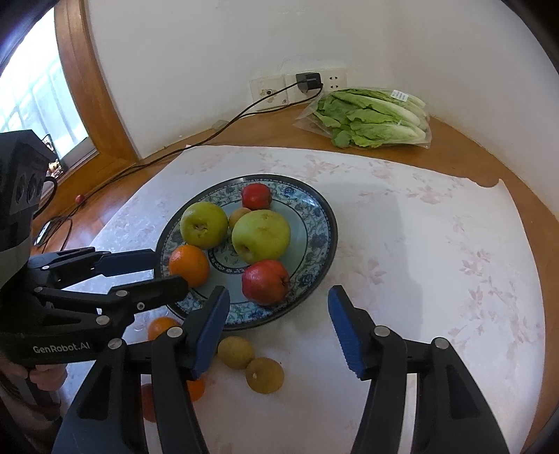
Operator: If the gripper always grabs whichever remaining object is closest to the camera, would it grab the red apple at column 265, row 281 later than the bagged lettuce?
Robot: no
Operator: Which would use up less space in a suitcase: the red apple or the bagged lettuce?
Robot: the red apple
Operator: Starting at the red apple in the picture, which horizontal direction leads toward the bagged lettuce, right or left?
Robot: right
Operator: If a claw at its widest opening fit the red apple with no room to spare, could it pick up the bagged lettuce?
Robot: no
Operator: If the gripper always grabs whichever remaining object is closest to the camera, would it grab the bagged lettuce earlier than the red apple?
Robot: no
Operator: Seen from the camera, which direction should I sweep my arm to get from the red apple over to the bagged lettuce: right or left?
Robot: right
